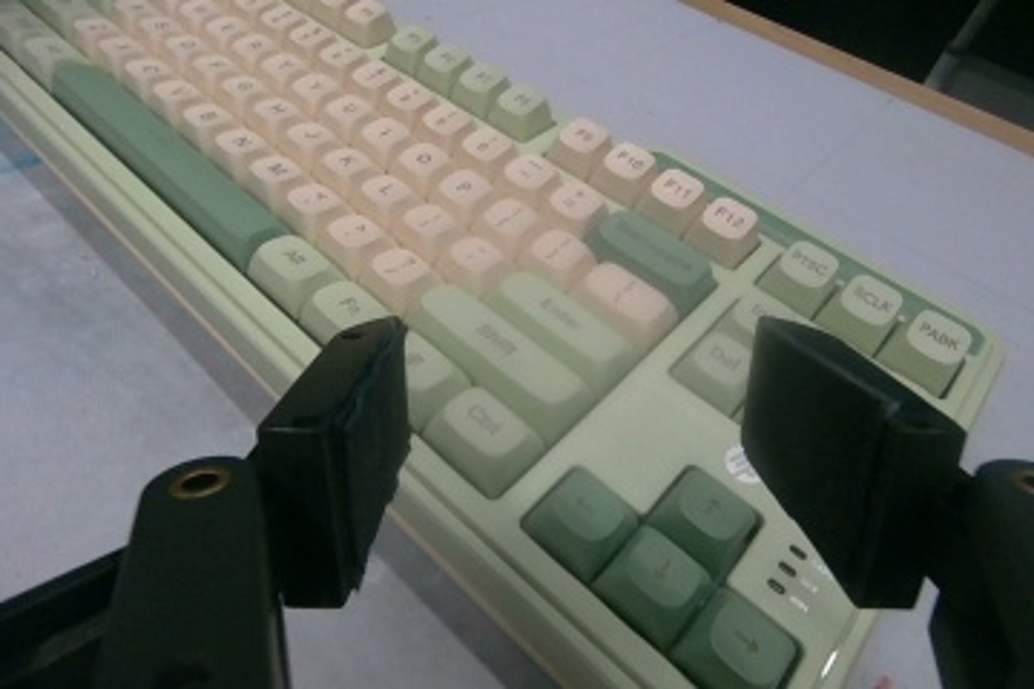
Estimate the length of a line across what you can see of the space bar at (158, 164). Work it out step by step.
Physical size ~ 1.7 cm
Edge pixels: (143, 181), (182, 139)
Size in pixels = sqrt((182 - 143)**2 + (181 - 139)**2) = 57 px
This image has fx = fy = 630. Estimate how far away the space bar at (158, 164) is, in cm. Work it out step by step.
Distance from the camera = focal length * physical size / size in pixels = 630 * 1.7 / 57 = 18.8 cm
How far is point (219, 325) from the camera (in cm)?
16.9
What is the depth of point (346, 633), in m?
0.133
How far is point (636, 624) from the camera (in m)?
0.120
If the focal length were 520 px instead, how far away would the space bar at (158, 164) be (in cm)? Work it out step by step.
Distance from the camera = focal length * physical size / size in pixels = 520 * 1.7 / 57 = 15.5 cm
